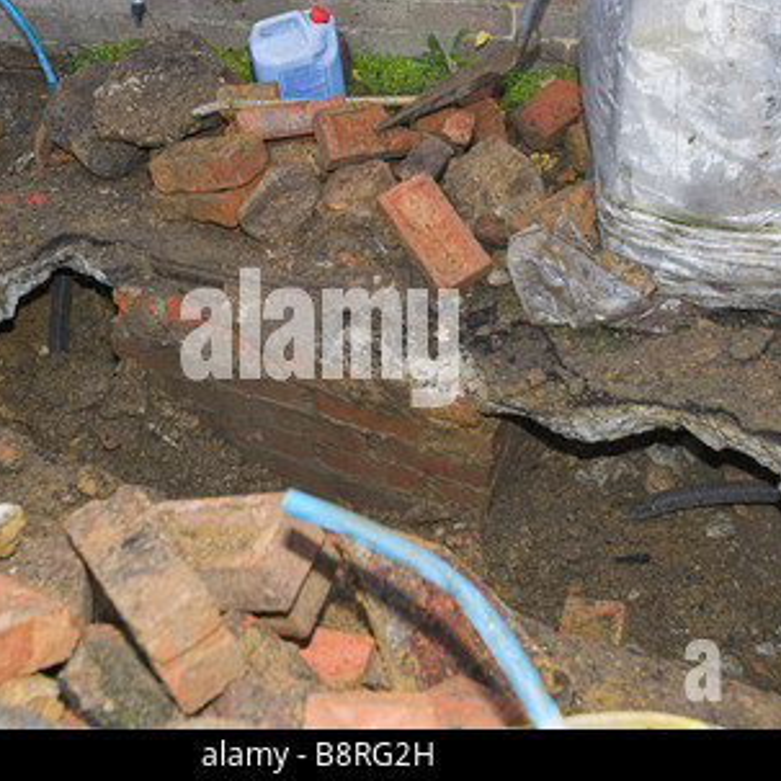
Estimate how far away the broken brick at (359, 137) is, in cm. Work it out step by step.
Edge pixels: (317, 152), (417, 134)
True span ≈ 37.0 cm
Apparent span = √((417 − 317)² + (152 − 134)²) = 102 px
Focal length ≈ 930 px
Depth = focal length × true span / apparent span = 930 × 37.0 / 102 = 337.4 cm
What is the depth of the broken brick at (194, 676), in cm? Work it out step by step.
Edge pixels: (166, 690), (242, 650)
True span ≈ 18.3 cm
Apparent span = √((242 − 166)² + (690 − 650)²) = 86 px
Depth = focal length × true span / apparent span = 930 × 18.3 / 86 = 197.9 cm
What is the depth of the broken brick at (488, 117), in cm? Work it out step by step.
Edge pixels: (488, 97), (502, 139)
True span ≈ 17.0 cm
Apparent span = √((502 − 488)² + (139 − 97)²) = 44 px
Depth = focal length × true span / apparent span = 930 × 17.0 / 44 = 359.3 cm
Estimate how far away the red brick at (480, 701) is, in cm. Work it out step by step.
Edge pixels: (433, 705), (517, 706)
True span ≈ 17.4 cm
Apparent span = √((517 − 433)² + (706 − 705)²) = 84 px
Depth = focal length × true span / apparent span = 930 × 17.4 / 84 = 192.6 cm
